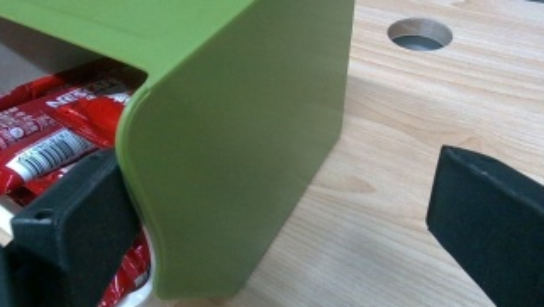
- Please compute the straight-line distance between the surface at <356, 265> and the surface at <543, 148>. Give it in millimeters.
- 137 mm
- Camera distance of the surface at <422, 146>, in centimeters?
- 23.1 cm
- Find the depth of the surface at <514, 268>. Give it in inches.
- 2.9 in
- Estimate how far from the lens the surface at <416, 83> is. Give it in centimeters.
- 27.1 cm
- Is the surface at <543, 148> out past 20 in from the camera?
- no
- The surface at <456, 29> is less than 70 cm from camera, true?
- yes
